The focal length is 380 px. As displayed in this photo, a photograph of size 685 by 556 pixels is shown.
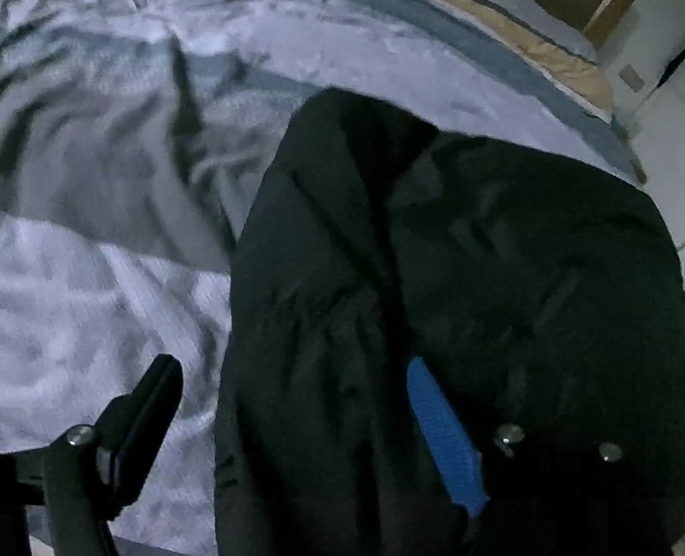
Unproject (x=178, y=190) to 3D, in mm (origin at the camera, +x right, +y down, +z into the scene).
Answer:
(-117, -63, 249)

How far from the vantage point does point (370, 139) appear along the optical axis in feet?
0.677

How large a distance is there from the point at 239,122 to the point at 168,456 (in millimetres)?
278

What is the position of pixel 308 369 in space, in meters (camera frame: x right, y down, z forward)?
(-0.012, 0.033, 0.132)

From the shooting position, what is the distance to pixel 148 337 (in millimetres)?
201

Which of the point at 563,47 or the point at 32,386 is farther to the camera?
the point at 563,47

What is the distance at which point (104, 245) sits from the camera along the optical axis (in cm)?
21.2

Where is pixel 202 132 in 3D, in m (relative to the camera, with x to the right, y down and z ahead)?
(-0.119, -0.125, 0.291)

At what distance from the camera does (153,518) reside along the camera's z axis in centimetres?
15.6

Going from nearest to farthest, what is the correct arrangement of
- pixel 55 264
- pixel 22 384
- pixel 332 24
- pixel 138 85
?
pixel 22 384, pixel 55 264, pixel 138 85, pixel 332 24

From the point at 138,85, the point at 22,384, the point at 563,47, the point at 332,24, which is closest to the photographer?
the point at 22,384

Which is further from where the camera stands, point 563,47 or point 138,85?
point 563,47

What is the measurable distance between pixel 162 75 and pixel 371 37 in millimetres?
351

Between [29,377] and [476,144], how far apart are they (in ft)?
1.027

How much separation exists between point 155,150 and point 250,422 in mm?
228

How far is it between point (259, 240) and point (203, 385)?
99 mm

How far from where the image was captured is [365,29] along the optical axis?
1.661 ft

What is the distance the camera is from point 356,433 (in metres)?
0.118

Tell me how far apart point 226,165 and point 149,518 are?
0.846 ft

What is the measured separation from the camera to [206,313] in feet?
0.740

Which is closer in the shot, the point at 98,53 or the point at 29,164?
the point at 29,164

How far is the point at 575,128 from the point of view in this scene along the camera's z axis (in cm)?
73.5

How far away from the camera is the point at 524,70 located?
77.9 cm
